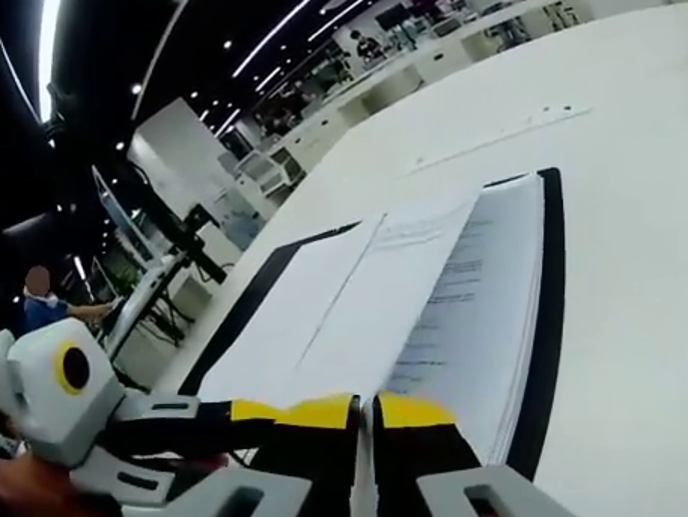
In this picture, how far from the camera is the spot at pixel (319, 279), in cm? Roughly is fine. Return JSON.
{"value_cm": 37}
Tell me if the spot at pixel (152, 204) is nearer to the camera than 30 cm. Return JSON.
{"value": false}
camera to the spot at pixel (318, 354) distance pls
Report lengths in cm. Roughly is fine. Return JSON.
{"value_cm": 26}
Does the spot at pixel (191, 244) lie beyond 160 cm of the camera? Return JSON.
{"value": false}
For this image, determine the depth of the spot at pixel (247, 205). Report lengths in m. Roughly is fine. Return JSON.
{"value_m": 4.15}
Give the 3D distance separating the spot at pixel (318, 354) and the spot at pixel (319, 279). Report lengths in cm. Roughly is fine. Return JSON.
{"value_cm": 12}
